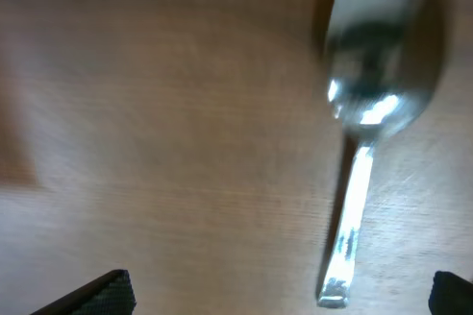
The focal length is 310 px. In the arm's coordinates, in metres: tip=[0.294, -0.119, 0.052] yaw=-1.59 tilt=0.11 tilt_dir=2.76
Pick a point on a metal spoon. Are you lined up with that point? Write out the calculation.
Metal spoon: pixel (386, 33)
Where the gripper would land: (283, 177)
Offset right in the picture ≈ 0.035 m
Offset up in the picture ≈ 0.066 m
Picture right, in the arm's axes = (cos(yaw), sin(yaw)) = (cos(-1.59), sin(-1.59)) = (-0.019, -1.000)
Picture up, in the arm's axes = (-sin(yaw), cos(yaw)) = (1.000, -0.019)
Move = offset right × picture right + offset up × picture up = 0.035 × (-0.019, -1.000) + 0.066 × (1.000, -0.019) = (0.065, -0.036) m
New position = tip + move = (0.294, -0.119) + (0.065, -0.036) = (0.359, -0.155) m
Length of the move = √(0.065² + (-0.036)²) = 0.074 m
Lined up (within 0.02 m)? 0.074 ≥ 0.02, so no
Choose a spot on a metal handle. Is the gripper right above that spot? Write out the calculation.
Metal handle: pixel (333, 299)
Where the gripper would land: (283, 177)
Offset right in the picture ≈ 0.031 m
Offset up in the picture ≈ -0.087 m
Picture right, in the arm's axes = (cos(yaw), sin(yaw)) = (cos(-1.59), sin(-1.59)) = (-0.019, -1.000)
Picture up, in the arm's axes = (-sin(yaw), cos(yaw)) = (1.000, -0.019)
Move = offset right × picture right + offset up × picture up = 0.031 × (-0.019, -1.000) + (-0.087) × (1.000, -0.019) = (-0.088, -0.029) m
New position = tip + move = (0.294, -0.119) + (-0.088, -0.029) = (0.206, -0.148) m
Length of the move = √((-0.088)² + (-0.029)²) = 0.093 m
Lined up (within 0.02 m)? 0.093 ≥ 0.02, so no
